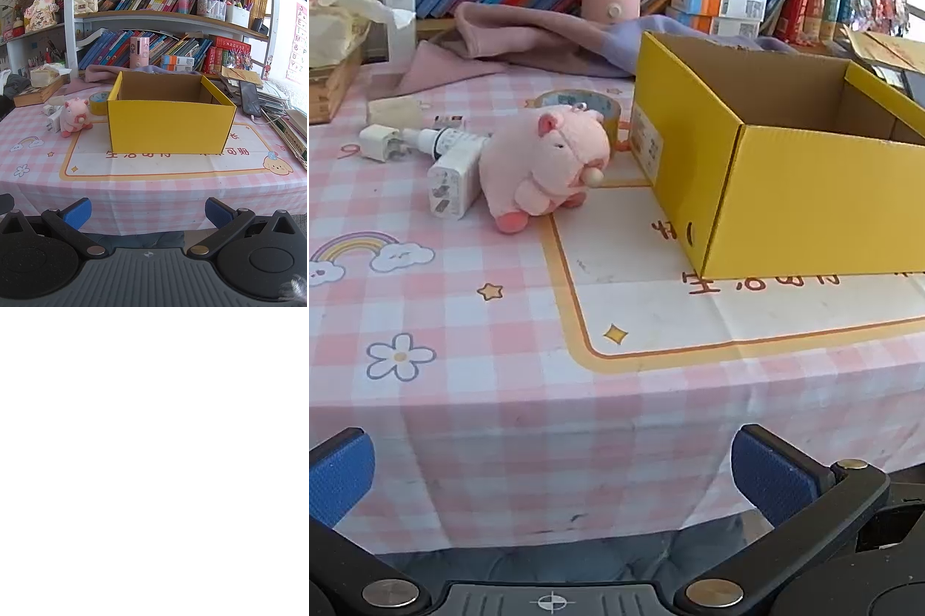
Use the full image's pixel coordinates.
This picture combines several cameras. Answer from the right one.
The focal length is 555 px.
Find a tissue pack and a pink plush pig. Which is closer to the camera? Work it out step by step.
Tissue pack: pixel (316, 31), depth ≈ 52.5 cm
Pink plush pig: pixel (541, 167), depth ≈ 36.7 cm
Comparison: 36.7 < 52.5
Closer: pink plush pig
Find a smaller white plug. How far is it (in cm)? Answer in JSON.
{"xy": [376, 144], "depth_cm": 47.5}
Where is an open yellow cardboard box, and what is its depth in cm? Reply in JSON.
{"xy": [812, 187], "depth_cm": 33.7}
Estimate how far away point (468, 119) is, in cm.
56.7
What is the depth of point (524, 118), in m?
0.373
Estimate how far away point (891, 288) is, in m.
0.395
